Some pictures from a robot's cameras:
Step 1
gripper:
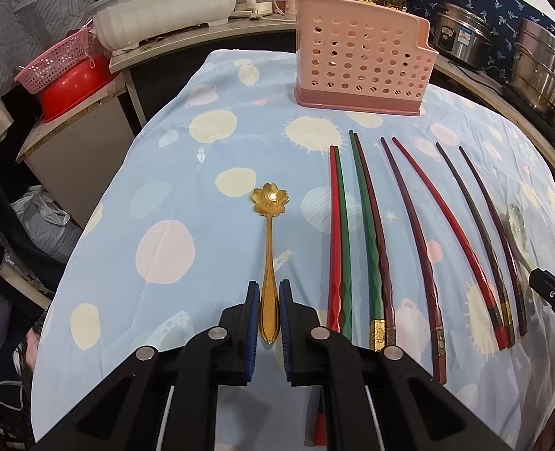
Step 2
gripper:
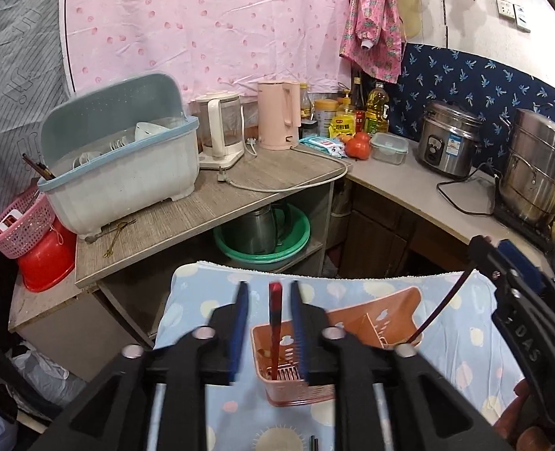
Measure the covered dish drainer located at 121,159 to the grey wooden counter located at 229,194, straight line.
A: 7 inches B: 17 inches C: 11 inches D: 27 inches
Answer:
C: 11 inches
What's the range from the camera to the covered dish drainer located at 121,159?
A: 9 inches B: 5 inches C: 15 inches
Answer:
C: 15 inches
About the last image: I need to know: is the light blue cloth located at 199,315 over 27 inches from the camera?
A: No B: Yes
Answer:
A: No
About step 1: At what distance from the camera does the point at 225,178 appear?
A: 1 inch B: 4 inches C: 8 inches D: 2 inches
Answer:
C: 8 inches
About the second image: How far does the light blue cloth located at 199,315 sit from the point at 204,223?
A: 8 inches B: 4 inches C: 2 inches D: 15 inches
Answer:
A: 8 inches
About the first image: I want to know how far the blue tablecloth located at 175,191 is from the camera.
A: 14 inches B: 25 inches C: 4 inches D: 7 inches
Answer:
D: 7 inches
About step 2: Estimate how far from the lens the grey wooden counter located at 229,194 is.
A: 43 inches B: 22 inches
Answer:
B: 22 inches
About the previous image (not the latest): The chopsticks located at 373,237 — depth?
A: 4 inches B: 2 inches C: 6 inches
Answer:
C: 6 inches
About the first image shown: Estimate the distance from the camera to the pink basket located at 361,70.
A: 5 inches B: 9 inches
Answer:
B: 9 inches
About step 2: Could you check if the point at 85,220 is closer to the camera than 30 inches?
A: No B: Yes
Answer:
B: Yes
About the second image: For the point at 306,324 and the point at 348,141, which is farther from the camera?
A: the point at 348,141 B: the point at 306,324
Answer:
A: the point at 348,141
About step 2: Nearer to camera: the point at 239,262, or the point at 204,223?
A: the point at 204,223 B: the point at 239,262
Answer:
A: the point at 204,223
